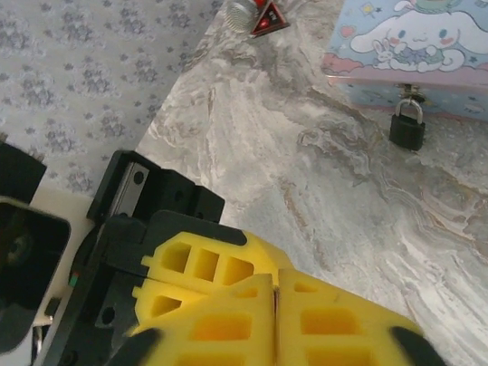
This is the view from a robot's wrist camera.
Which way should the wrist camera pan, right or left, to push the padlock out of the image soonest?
left
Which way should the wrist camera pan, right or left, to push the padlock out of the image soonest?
left
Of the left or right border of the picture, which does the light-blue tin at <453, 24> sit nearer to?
right
